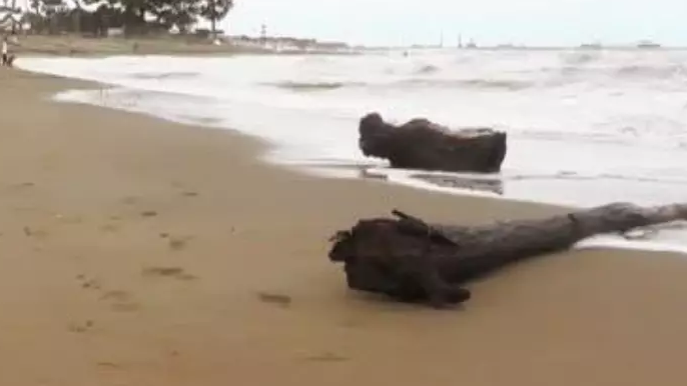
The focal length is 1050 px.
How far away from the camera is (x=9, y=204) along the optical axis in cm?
622

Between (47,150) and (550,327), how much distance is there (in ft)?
21.9

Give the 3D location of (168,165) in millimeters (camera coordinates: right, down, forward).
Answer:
(-1437, -230, 8790)

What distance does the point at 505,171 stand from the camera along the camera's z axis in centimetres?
940

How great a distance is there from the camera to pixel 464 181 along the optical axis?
337 inches

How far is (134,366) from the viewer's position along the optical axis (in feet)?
10.4

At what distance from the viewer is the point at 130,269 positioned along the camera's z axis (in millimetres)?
4533

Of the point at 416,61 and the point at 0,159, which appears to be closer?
the point at 0,159

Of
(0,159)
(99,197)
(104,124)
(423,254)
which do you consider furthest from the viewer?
(104,124)

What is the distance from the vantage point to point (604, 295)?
4.35 m

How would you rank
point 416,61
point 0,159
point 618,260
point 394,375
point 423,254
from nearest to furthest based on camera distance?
point 394,375, point 423,254, point 618,260, point 0,159, point 416,61

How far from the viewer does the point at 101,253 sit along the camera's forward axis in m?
4.84

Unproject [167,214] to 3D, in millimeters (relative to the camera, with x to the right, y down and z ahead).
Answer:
(-1005, 122, 6123)

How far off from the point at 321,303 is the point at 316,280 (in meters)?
0.42

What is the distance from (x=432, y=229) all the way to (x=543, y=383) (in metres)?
1.20

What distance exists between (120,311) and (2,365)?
71cm

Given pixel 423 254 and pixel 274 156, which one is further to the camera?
pixel 274 156

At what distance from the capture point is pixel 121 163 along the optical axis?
345 inches

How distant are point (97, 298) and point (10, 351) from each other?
0.73 metres

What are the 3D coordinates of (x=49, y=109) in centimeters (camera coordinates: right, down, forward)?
(-414, -119, 1515)

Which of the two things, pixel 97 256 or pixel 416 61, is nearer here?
pixel 97 256

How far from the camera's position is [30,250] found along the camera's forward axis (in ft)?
15.9

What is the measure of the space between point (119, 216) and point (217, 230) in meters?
0.65
